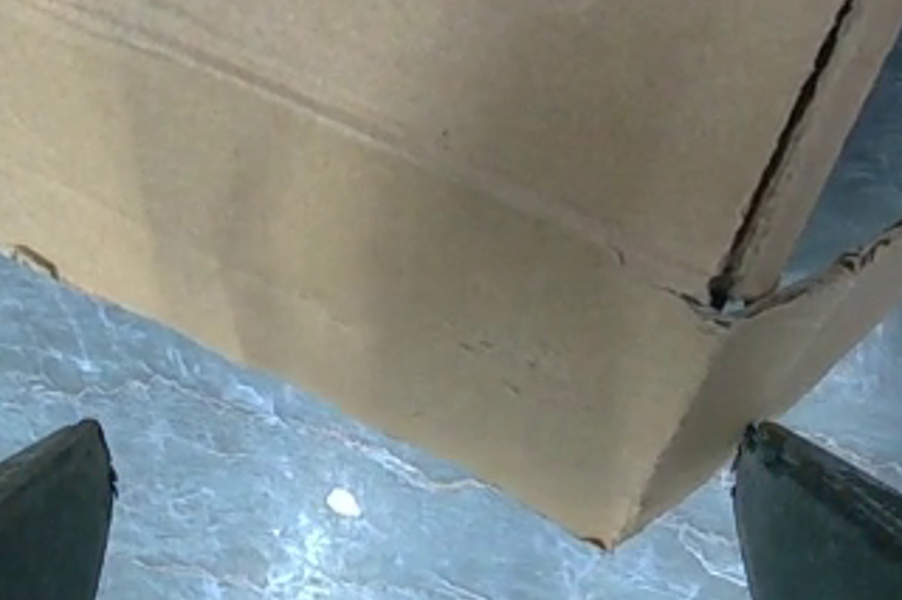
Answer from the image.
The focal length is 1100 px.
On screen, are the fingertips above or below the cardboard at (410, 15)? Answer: below
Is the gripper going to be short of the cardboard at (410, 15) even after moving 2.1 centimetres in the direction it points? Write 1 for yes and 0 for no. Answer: 0
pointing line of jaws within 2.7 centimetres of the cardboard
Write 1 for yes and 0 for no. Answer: 0
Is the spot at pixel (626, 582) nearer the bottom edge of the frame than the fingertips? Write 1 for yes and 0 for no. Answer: 1
